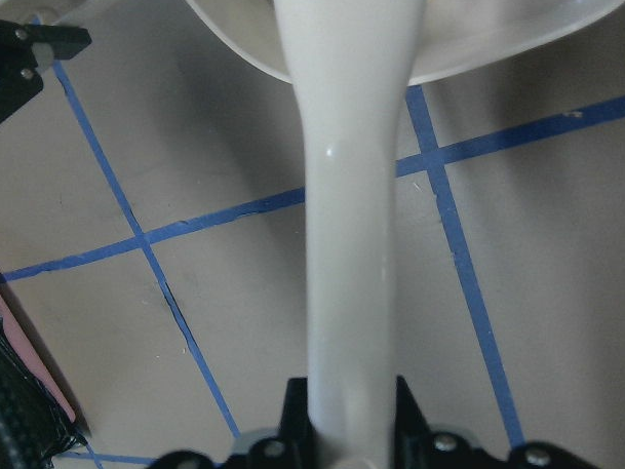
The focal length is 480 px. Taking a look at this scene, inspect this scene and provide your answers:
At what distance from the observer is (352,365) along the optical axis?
121 millimetres

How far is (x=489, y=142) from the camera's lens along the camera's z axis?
248 mm

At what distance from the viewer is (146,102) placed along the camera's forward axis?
1.064ft

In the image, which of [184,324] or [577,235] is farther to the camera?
[184,324]

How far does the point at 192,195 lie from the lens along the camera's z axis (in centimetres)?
34.0

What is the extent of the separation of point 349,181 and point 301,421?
65 millimetres

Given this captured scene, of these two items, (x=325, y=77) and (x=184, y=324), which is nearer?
(x=325, y=77)

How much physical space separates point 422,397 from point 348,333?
0.781 ft

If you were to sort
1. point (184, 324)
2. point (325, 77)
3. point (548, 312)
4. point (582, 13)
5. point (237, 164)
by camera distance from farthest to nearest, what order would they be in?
point (184, 324) > point (237, 164) > point (548, 312) > point (582, 13) > point (325, 77)

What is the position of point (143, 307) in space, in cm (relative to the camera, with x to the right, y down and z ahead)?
(-14.7, 6.3, 41.1)

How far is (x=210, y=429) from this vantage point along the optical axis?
0.444m

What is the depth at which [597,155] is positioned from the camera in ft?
0.756

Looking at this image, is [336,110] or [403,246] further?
[403,246]

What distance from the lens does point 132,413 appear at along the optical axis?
1.593ft

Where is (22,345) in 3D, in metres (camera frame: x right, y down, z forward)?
(-0.307, 0.117, 0.500)

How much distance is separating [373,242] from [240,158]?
209mm

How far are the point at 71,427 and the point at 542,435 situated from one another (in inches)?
18.76

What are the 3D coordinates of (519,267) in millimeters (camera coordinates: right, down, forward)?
(116, 18, 267)

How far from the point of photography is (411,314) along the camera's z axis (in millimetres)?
308

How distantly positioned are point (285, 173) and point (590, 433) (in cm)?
24.7

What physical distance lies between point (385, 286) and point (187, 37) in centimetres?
23.8

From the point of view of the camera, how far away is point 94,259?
0.412m

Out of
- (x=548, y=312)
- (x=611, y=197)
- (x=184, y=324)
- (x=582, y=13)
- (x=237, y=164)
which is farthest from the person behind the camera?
(x=184, y=324)
